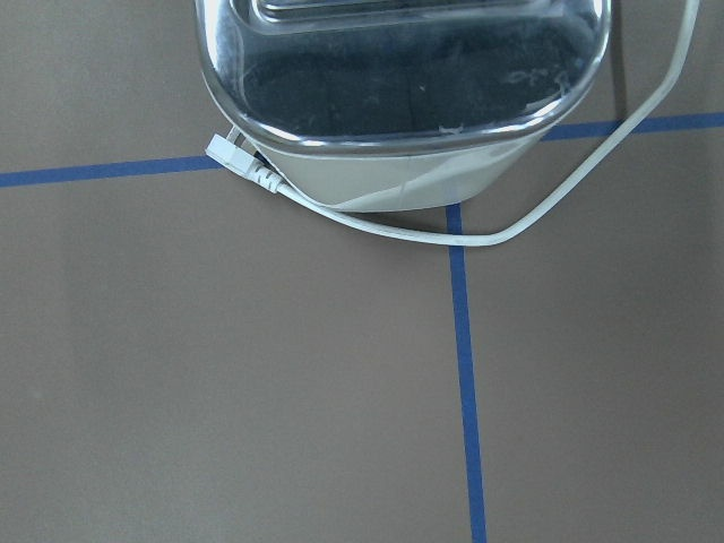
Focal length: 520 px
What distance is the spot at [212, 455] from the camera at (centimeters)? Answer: about 36.4 cm
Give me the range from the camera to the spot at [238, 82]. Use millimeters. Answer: about 185 mm
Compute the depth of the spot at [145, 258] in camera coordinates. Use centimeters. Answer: about 36.8 cm
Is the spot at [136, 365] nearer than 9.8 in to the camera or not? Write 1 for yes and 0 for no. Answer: 0
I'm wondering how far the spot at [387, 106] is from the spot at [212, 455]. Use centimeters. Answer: about 28.2 cm
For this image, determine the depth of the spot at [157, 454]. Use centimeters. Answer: about 36.5 cm
